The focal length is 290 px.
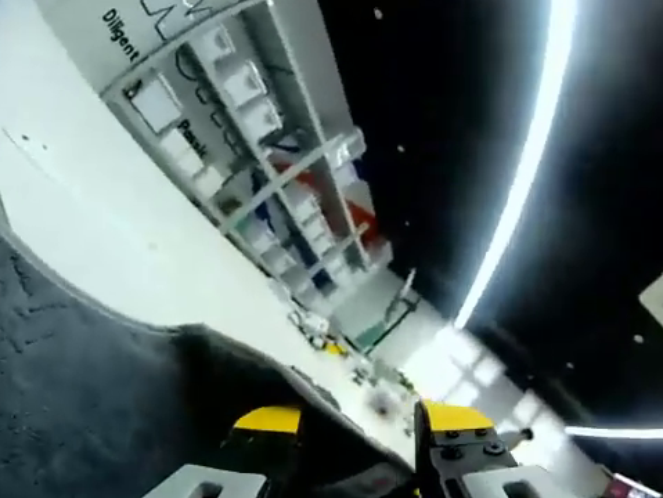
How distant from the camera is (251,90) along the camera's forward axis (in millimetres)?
1775

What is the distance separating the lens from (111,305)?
18.2cm

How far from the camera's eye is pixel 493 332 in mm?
4993

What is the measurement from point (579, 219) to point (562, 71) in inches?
70.53

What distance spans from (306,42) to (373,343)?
2723 millimetres

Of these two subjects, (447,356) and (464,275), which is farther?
(447,356)

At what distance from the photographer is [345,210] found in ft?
11.235

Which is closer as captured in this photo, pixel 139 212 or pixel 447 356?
pixel 139 212

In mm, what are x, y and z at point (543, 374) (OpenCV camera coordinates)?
(4219, 2455, 4382)

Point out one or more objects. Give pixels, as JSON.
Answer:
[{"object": "white desk", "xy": [90, 219]}]

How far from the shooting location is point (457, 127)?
8.724 feet

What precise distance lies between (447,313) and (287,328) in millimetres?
5683

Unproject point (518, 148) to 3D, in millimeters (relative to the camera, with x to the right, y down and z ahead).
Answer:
(1717, -990, 2251)

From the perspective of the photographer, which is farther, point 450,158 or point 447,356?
point 447,356

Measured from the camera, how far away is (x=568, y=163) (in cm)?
189.5

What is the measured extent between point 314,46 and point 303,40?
0.151m

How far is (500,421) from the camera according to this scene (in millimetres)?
4722

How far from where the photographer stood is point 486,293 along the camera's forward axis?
4388 mm
